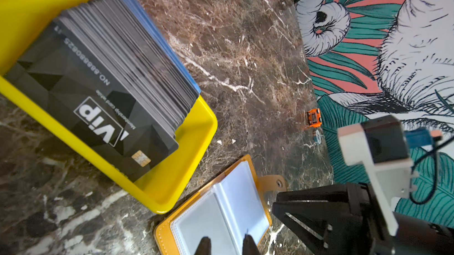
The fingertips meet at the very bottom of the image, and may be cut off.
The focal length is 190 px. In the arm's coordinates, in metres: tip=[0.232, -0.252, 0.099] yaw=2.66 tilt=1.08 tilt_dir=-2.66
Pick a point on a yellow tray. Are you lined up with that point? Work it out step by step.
Yellow tray: at (5, 21)
Spot straight below the gripper: (141, 233)
Gap right in the image ~ -0.100 m
Gap up in the image ~ 0.097 m
Image right, in the arm's axes = (cos(yaw), sin(yaw)) = (cos(2.66), sin(2.66)) = (-0.886, 0.463)
Image up, in the arm's axes = (-sin(yaw), cos(yaw)) = (-0.463, -0.886)
Move = gap right * image right + gap up * image up = -0.100 * (-0.886, 0.463) + 0.097 * (-0.463, -0.886) = (0.044, -0.132) m
Target = tip + move = (0.232, -0.252) + (0.044, -0.132) = (0.276, -0.384) m
Distance to move = sqrt(0.044**2 + (-0.132)**2) = 0.139 m
Lined up (within 0.02 m)? 0.139 >= 0.02, so no
